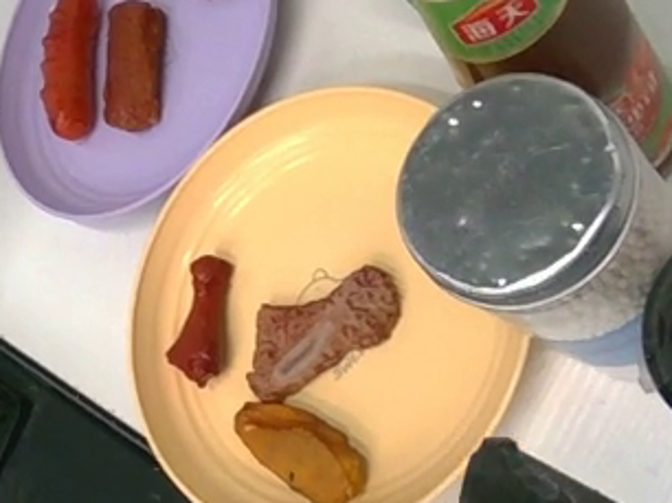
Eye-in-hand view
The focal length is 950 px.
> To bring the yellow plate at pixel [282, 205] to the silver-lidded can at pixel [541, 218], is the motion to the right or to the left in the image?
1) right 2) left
1) right
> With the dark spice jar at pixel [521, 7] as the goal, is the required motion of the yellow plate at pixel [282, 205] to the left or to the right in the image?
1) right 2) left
1) right
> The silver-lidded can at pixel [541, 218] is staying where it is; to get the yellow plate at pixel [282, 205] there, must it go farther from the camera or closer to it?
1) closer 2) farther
1) closer
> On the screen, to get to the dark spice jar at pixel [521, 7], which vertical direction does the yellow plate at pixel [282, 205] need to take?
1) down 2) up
2) up
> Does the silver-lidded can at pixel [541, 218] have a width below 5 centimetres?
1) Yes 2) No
2) No
